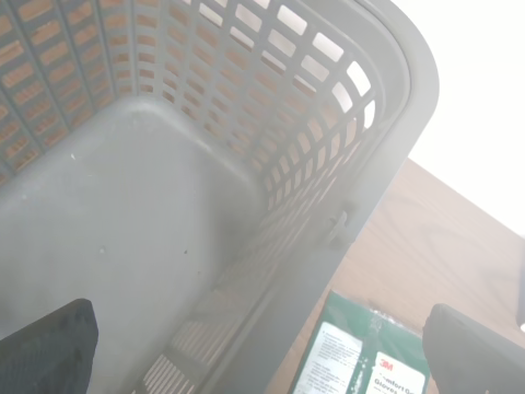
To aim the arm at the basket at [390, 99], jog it 8.6 centimeters right and 2.7 centimeters up.
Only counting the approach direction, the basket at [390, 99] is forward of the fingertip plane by 17.0 centimeters.
